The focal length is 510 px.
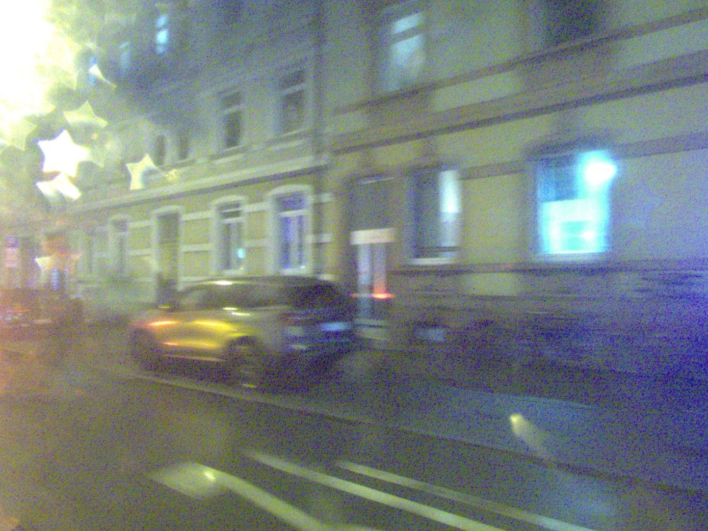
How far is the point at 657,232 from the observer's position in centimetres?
875

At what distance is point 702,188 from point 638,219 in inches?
35.6

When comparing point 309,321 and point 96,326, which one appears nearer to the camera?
point 309,321

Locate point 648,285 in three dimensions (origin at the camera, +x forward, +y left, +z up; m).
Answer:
(8.77, -4.67, -0.32)

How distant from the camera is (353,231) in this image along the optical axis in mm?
12386

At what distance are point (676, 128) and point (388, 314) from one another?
6070mm

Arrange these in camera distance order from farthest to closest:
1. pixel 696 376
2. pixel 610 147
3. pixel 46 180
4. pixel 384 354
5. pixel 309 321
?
pixel 46 180 → pixel 384 354 → pixel 610 147 → pixel 696 376 → pixel 309 321

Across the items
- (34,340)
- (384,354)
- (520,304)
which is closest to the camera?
(520,304)

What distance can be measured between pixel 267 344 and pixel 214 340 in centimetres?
110

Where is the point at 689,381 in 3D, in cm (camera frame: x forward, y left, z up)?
(814, -492, -168)

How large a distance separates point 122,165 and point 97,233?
9.04 ft

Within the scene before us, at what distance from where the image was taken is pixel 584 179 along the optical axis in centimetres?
967

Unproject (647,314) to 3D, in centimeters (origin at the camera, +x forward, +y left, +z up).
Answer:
(872, -464, -77)

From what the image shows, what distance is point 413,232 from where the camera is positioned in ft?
37.5

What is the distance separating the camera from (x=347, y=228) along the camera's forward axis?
1232 cm

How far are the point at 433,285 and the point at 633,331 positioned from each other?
3.57m

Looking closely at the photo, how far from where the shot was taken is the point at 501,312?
32.7ft

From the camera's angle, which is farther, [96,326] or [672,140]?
[96,326]

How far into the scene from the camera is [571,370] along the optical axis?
29.6ft

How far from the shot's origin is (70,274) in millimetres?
19968

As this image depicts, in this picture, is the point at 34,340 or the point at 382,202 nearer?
the point at 382,202

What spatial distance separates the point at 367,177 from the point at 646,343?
633 centimetres

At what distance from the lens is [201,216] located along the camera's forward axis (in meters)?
15.2
